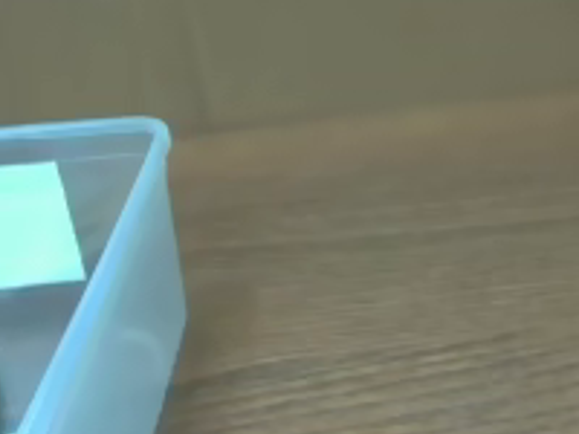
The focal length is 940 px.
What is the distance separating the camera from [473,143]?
563 millimetres

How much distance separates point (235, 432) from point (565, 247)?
0.597 feet

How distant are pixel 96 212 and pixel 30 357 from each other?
0.238 ft

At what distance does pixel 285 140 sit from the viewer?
2.010ft

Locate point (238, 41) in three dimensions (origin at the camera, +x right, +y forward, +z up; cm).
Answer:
(-3.1, 61.0, 11.4)

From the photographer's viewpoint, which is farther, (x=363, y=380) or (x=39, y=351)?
(x=39, y=351)

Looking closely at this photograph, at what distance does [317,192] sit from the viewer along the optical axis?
545 millimetres

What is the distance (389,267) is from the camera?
464 mm

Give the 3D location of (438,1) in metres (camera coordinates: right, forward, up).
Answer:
(0.096, 0.586, 0.138)

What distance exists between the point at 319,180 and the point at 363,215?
5.2 centimetres

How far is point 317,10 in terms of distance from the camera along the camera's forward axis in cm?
59.5

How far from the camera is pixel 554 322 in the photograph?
40.5 cm

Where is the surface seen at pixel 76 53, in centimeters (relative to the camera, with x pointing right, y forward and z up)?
(-13.6, 62.1, 10.7)

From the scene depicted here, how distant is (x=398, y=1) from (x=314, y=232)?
17.6 centimetres

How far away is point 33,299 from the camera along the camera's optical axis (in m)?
0.470

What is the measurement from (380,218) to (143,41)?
212mm

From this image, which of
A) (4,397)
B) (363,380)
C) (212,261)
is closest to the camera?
(363,380)

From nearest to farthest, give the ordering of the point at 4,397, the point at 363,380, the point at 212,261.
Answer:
the point at 363,380, the point at 4,397, the point at 212,261

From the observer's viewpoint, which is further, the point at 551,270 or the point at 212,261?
the point at 212,261

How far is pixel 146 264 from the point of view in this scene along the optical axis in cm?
37.1

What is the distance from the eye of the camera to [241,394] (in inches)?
15.89

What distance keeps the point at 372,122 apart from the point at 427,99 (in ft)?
0.141

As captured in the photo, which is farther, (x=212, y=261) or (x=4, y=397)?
(x=212, y=261)
